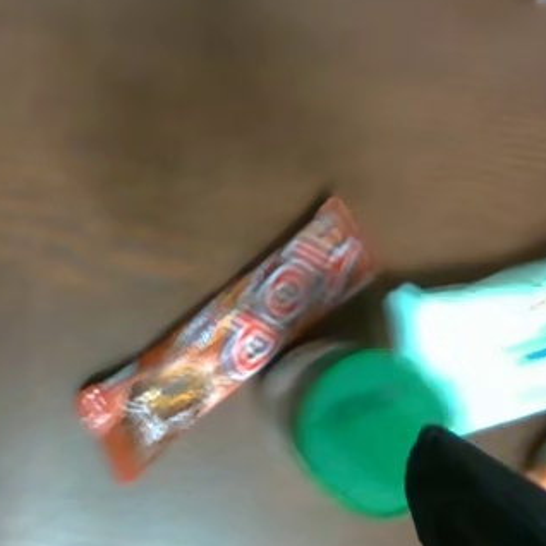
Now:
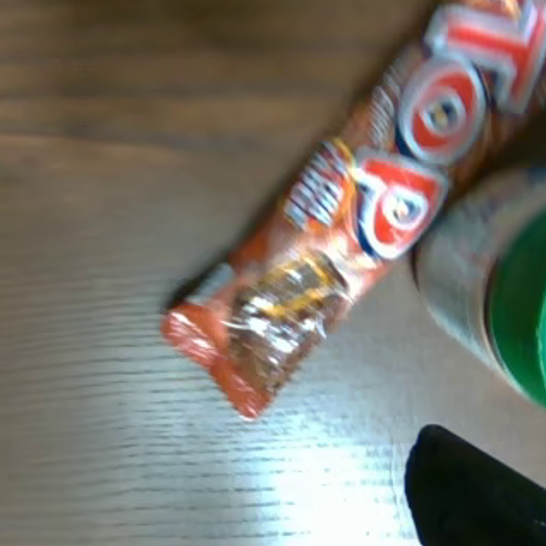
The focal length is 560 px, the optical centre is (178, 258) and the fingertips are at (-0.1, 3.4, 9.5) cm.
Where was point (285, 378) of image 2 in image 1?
[156, 455]
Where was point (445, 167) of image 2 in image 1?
[283, 326]
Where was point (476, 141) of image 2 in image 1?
[302, 314]
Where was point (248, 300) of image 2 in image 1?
[140, 393]
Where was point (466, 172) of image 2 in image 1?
[295, 332]
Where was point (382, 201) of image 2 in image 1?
[240, 341]
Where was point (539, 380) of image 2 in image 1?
[303, 446]
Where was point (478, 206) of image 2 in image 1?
[296, 352]
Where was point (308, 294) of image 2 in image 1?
[180, 396]
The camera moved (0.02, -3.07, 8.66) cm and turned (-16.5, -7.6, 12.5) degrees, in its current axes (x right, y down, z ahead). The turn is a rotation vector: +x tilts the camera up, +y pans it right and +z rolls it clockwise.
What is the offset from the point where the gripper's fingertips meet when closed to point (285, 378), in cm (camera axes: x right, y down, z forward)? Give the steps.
In image 1: (156, 455)
Lens distortion: small
Corrected for the turn = (156, 455) rotated by (16.5, 7.6, -12.5) degrees = (254, 280)
Shift in y = 280 − 378 = -98 px
Pixels from centre = 280 − 258 = 22 px
Depth = (focal length × move down − pixels from centre × move ahead) ÷ shift = (560 × (-3.07) − 22 × 8.66) ÷ (-98) = (-1719.2 − 190.52) ÷ (-98) = -1909.72 ÷ (-98) = 19.5 cm
Right of the camera = (x − centre x) × depth ÷ focal length = (285 − 178) × 19.5 ÷ 560 = 3.7 cm
Down from the camera = (y − centre y) × depth ÷ focal length = (378 − 258) × 19.5 ÷ 560 = 4.2 cm
Offset = (right, down, depth) − fingertips = (3.7, 4.2, 19.5) − (-0.1, 3.4, 9.5) = (3.8, 0.8, 10.0) cm
Between the fingers? no
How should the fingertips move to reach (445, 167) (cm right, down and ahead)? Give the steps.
In image 1: (283, 326)
Lens distortion: small
Corrected for the turn = (283, 326) rotated by (16.5, 7.6, -12.5) degrees = (359, 130)
Shift in x = 359 − 445 = -86 px
Pixels from centre = 359 − 178 = 181 px
Depth = (focal length × move right − pixels from centre × move ahead) ÷ shift = (560 × 0.02 − 181 × 8.66) ÷ (-86) = (11.2 − 1567.46) ÷ (-86) = -1556.26 ÷ (-86) = 18.1 cm
Right of the camera = (x − centre x) × depth ÷ focal length = (445 − 178) × 18.1 ÷ 560 = 8.6 cm
Down from the camera = (y − centre y) × depth ÷ focal length = (167 − 258) × 18.1 ÷ 560 = -2.9 cm
Offset = (right, down, depth) − fingertips = (8.6, -2.9, 18.1) − (-0.1, 3.4, 9.5) = (8.7, -6.3, 8.6) cm
Between the fingers? no
